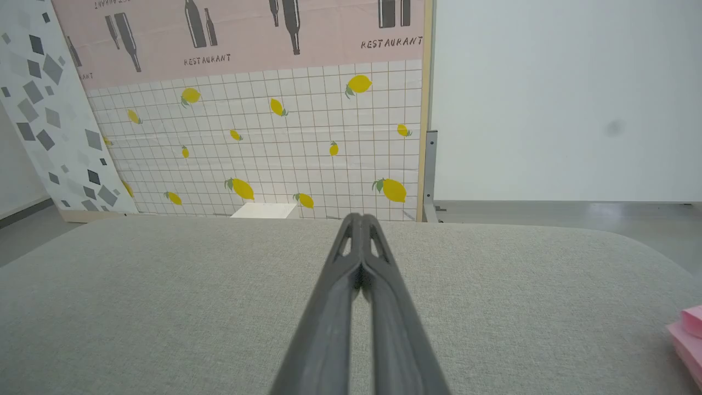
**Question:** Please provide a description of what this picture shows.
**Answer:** A robotic gripper extends over a largely empty grey surface, with a pink object at the right edge and decorated panels and a plain white panel in the background.

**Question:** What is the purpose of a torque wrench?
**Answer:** A torque wrench is used to tighten fasteners to a specified torque.

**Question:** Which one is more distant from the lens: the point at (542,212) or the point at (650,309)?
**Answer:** The point at (542,212)

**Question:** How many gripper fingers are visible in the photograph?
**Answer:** Two gripper fingers are visible.

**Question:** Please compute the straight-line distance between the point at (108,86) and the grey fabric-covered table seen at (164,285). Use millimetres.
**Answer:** 1056 mm

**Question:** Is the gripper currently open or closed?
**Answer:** The gripper appears closed, as the tips of its two fingers meet.

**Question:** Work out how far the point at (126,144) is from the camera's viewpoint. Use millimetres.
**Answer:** 1078 mm

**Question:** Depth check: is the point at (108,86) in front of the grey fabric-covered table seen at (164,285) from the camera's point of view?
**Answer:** No

